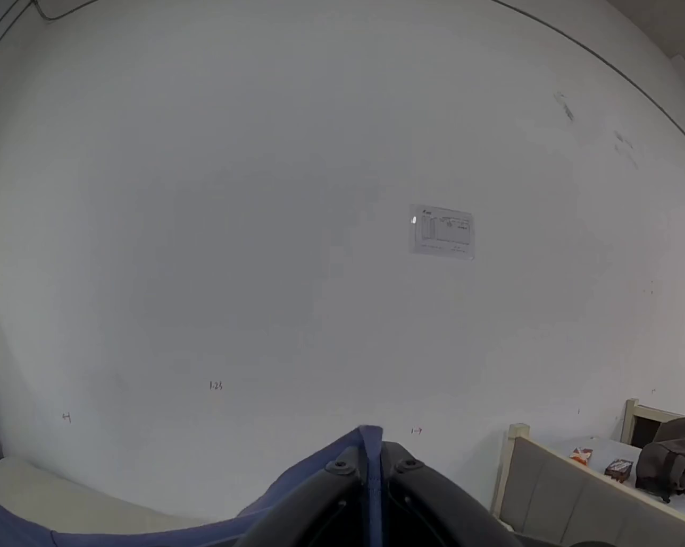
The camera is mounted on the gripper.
What distance separates the spot at pixel (x=162, y=143) from the camera in mm? A rough figure will do. Tell me briefly.
Answer: Close to 889mm.
How far away does the spot at pixel (x=524, y=362) sit from the point where this was shot in mm? A rough figure will do. Tell me briefly.
Answer: Somewhere near 886mm.
Estimate the real-world distance between the spot at pixel (x=569, y=416) and the spot at pixel (x=264, y=352). Measure in mm. A rough figure will do. Answer in a sentence.
Answer: That's roughly 1173mm.
What's the z-distance of the spot at pixel (x=617, y=286) from the camera in mm? A rough figure will do. Tell me briefly.
Answer: Roughly 989mm from the viewpoint.
is the spot at pixel (x=264, y=352) nearer to camera compared to the spot at pixel (x=515, y=179)
Answer: yes
